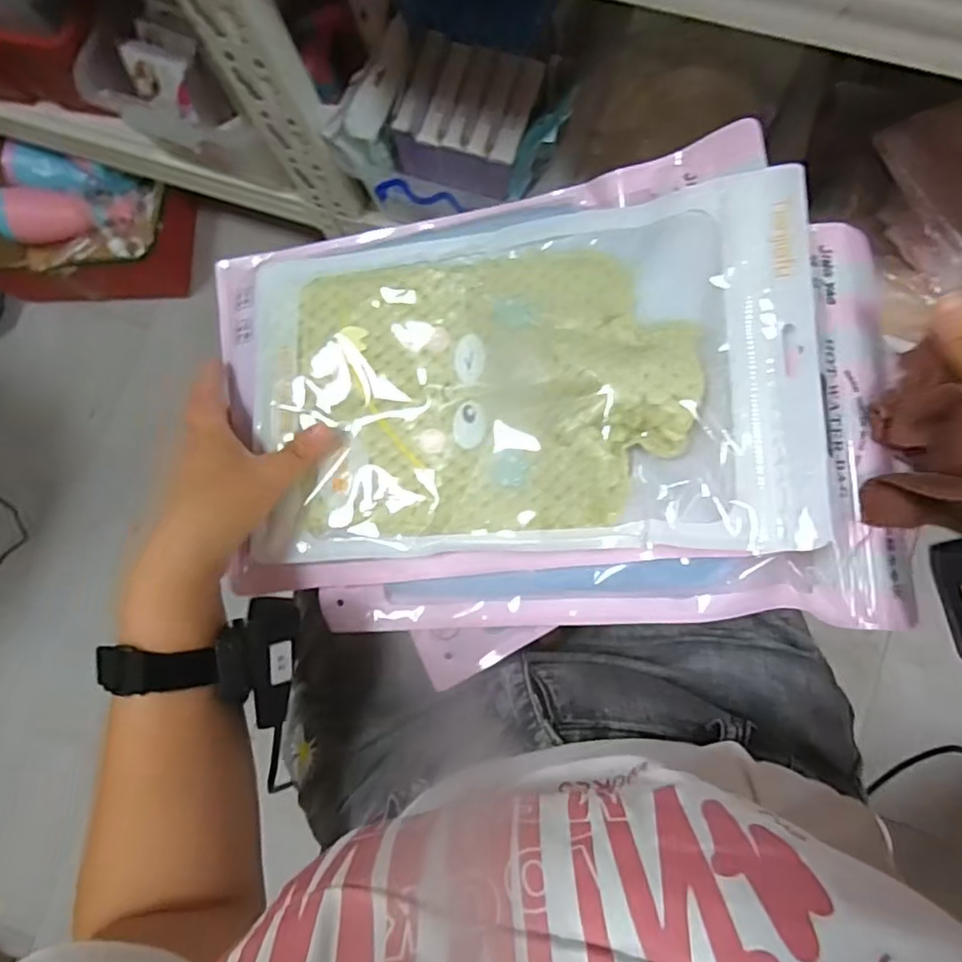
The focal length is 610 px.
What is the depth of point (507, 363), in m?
0.356
